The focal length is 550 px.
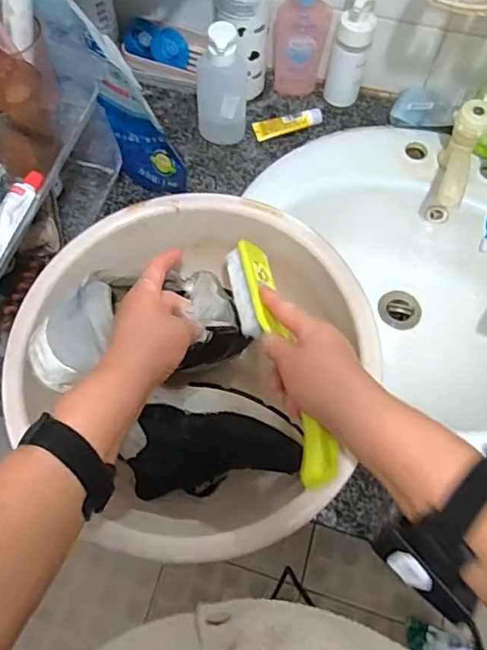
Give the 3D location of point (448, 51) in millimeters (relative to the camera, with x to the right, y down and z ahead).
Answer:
(265, -355, 709)

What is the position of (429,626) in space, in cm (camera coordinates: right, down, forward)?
(39.1, 63.3, 123.0)

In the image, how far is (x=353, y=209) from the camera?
0.757 meters

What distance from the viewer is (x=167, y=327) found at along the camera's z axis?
43.0 cm

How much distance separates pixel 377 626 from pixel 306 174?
983 mm

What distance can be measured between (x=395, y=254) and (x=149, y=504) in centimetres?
47.8

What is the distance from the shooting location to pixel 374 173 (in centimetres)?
74.7

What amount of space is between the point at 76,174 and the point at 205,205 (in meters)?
0.260

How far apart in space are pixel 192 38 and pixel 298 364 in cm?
58.8

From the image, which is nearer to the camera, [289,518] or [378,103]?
[289,518]

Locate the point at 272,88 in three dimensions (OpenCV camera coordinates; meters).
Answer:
(0.042, -0.348, 0.798)

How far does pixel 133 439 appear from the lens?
51.2 centimetres

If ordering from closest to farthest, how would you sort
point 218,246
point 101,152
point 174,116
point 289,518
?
point 289,518 → point 218,246 → point 101,152 → point 174,116

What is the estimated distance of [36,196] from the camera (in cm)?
53.1

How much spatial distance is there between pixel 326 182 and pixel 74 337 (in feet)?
1.395

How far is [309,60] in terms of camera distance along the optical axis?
2.489 ft

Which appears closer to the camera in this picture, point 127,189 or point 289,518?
point 289,518

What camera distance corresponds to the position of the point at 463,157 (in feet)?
2.148

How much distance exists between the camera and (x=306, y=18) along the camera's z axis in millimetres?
691

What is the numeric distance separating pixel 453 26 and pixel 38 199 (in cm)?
54.8

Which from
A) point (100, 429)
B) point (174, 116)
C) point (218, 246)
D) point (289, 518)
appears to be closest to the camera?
point (100, 429)

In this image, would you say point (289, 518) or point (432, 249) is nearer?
point (289, 518)

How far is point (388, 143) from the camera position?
75.9cm
